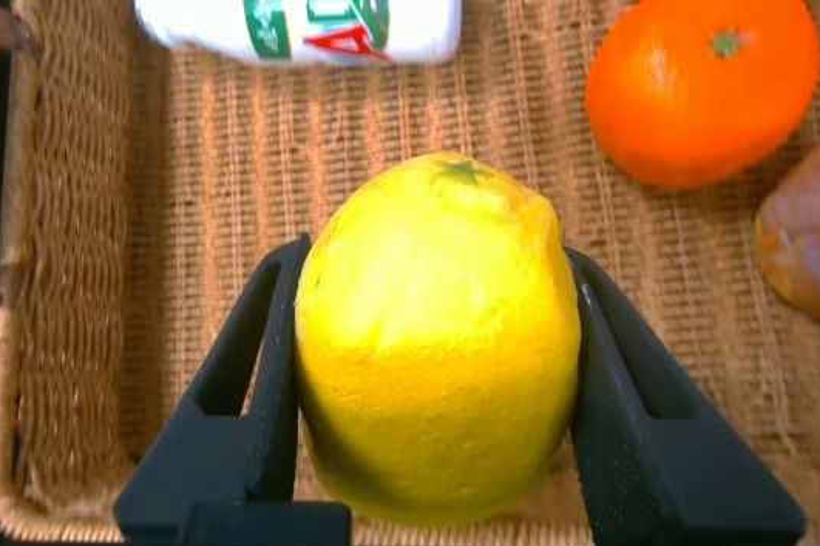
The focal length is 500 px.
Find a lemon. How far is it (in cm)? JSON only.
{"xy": [439, 324], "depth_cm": 9.1}
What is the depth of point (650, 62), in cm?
17.4
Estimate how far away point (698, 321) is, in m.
0.208
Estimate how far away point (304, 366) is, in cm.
10.0
